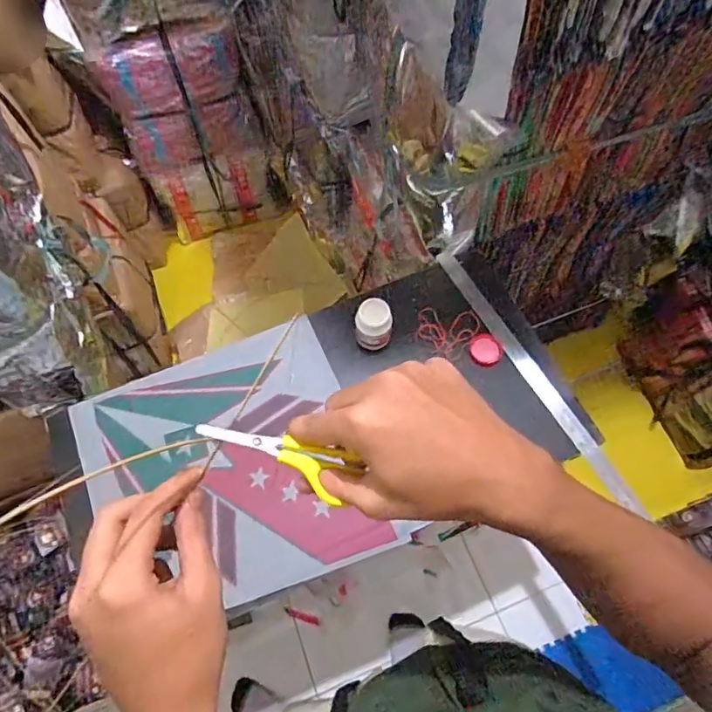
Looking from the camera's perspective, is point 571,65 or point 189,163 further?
point 189,163

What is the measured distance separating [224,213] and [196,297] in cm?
36.1

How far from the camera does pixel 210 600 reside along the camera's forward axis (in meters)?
0.30

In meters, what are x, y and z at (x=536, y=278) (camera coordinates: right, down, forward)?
(0.431, -0.185, 1.237)

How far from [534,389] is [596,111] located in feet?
1.49

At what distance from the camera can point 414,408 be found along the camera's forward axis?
28.3 cm

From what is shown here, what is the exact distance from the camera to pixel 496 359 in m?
0.86

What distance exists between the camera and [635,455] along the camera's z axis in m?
1.71

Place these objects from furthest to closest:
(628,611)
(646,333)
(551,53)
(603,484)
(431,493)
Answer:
(646,333) → (603,484) → (551,53) → (628,611) → (431,493)

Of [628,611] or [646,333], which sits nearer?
[628,611]

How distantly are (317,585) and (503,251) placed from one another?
3.189ft

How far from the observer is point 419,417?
28.2 centimetres

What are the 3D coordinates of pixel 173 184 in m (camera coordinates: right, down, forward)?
(-0.579, -0.543, 1.638)

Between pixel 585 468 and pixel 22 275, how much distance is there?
33.45 inches

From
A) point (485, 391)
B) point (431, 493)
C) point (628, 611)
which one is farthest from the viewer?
point (485, 391)

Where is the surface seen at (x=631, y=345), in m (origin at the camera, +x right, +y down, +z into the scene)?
(0.841, -0.033, 1.580)

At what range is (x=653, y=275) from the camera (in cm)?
142.7

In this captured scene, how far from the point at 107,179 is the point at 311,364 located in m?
1.04

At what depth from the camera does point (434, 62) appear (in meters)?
0.65

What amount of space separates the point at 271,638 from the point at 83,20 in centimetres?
173.4

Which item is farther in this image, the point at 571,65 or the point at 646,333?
the point at 646,333

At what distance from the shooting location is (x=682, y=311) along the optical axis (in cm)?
138.8

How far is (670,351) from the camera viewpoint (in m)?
1.45
